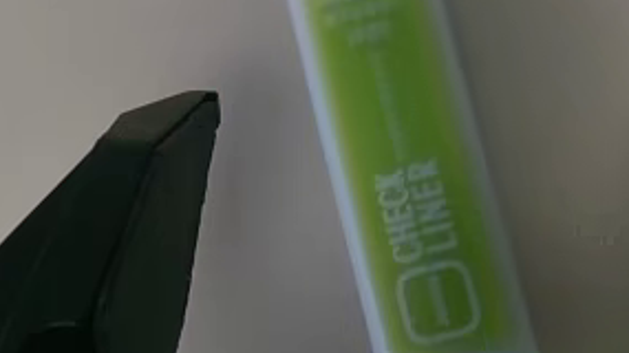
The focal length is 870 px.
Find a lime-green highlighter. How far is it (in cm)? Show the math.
Pixel: (433, 259)
Edges: (348, 240), (492, 200)
Size in the image = sqrt((492 - 348)^2 + (240 - 200)^2) = 149 px
Actual size ≈ 2.3 cm
Distance = focal length * actual size / size in the image = 870 * 2.3 / 149 = 13.4 cm
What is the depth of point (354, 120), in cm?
13.7
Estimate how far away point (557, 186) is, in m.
0.144
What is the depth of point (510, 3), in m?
0.147
